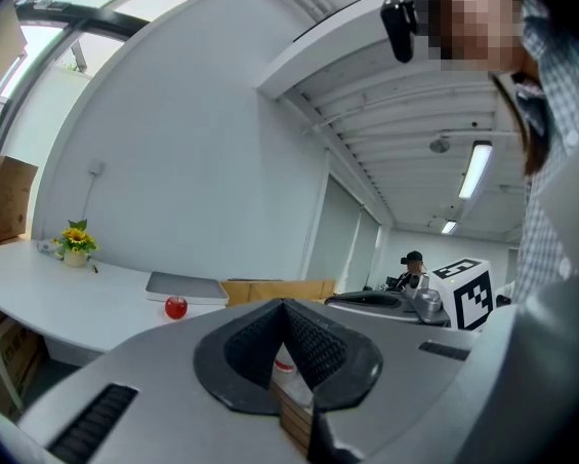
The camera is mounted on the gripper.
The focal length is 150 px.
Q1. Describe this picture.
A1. A wide-angle view past dark gripper fingers shows a white table with sunflowers in a pot, a red fruit and a flat grey object, in a bright room with a person at the right edge.

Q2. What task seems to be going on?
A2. A gripper seems to be handling or reaching for an item at a white table.

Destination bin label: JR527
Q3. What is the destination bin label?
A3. It is JR527.

Q4. How far off is the apple seen at (176, 306) from whoever took this picture?
A4. 43 cm

Q5. I wonder if the spot at (279, 286) is further away from the camera than the spot at (414, 222). Return a boolean.
A5. False

Q6. Need depth of the spot at (158, 134) from the camera.
A6. 67 cm

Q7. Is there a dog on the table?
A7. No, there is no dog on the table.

